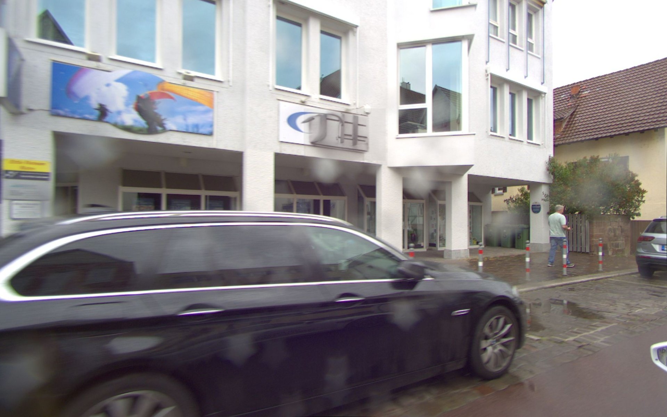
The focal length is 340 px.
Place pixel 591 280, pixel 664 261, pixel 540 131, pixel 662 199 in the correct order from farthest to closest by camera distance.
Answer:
pixel 662 199, pixel 540 131, pixel 664 261, pixel 591 280

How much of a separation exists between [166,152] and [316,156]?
4.15 metres

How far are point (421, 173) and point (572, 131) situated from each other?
53.2 feet

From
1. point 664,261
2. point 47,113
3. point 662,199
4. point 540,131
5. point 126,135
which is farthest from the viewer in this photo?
point 662,199

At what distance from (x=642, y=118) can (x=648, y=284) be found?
14.5m

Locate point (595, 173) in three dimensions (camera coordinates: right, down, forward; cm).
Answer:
(1019, -143, 1346)

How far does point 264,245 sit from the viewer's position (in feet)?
7.94

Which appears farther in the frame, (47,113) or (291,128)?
(291,128)

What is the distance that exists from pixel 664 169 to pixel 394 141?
59.5ft

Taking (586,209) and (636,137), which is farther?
(636,137)

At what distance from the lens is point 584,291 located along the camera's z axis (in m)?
6.88

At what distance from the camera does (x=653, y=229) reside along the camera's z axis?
896 centimetres

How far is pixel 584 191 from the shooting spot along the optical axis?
44.5 ft

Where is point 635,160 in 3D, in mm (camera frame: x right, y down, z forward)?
(16826, -2735, 19195)

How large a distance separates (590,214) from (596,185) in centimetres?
141

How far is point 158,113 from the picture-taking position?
7.24 meters

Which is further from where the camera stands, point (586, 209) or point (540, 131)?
point (540, 131)

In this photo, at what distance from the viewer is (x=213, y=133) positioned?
25.9ft

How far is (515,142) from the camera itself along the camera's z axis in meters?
13.7

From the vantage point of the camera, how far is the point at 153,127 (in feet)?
23.6

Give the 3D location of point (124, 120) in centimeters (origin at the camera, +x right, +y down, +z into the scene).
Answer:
(-428, -175, 691)

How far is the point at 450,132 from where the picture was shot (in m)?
9.77

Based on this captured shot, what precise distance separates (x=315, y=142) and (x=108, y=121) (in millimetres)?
4541
